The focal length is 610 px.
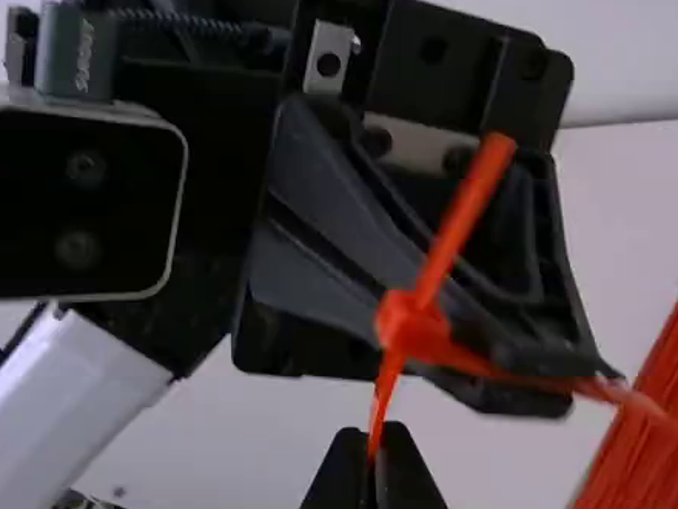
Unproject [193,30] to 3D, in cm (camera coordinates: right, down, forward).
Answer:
(-4.6, -7.1, 19.0)

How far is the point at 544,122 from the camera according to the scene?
0.467 ft

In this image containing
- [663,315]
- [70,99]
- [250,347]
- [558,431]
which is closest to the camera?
[70,99]

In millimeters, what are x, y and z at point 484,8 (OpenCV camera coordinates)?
(183, -310, 742)

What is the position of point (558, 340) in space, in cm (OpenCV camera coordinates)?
(3.1, 1.2, 8.5)

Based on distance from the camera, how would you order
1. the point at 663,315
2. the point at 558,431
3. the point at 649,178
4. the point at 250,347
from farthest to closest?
the point at 649,178
the point at 558,431
the point at 663,315
the point at 250,347

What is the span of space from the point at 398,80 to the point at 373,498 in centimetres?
9.7

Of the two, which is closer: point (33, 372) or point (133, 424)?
point (33, 372)

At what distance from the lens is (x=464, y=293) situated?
0.286ft

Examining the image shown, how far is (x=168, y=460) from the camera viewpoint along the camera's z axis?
86.9cm

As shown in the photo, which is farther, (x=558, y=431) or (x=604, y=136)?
(x=604, y=136)

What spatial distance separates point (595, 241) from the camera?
0.699m

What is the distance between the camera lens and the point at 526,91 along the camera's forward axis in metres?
0.140

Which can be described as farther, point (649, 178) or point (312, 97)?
point (649, 178)

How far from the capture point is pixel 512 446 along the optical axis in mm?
657

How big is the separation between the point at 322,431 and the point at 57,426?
0.697 metres

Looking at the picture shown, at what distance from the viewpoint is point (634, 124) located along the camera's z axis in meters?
0.741

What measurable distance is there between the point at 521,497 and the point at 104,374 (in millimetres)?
501

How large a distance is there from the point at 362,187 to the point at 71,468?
0.220 m

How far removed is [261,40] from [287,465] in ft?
2.682

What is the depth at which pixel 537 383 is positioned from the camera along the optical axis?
0.262 ft

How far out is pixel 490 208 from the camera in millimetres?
132
